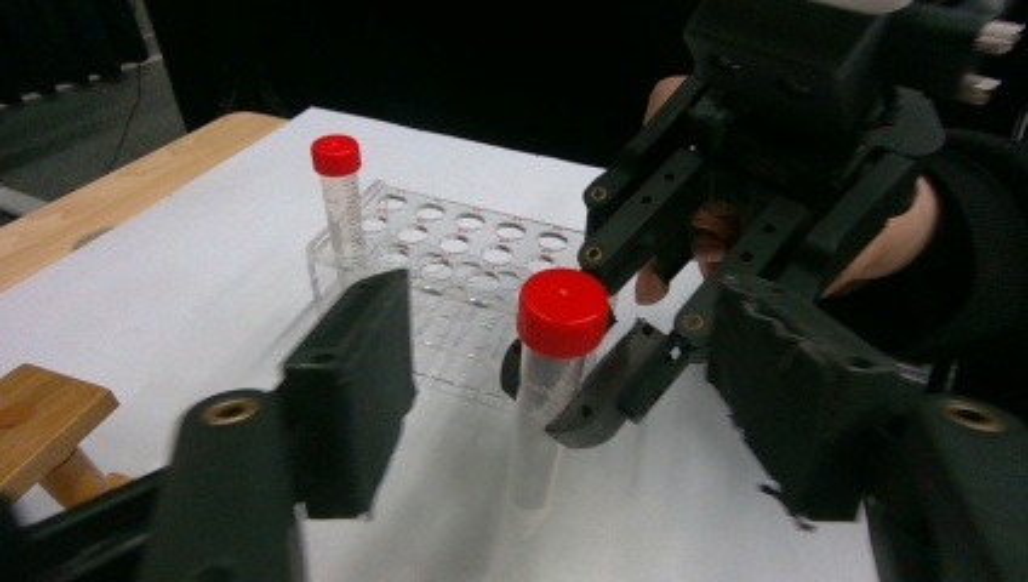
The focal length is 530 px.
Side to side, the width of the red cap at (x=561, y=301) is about 2.0 centimetres.
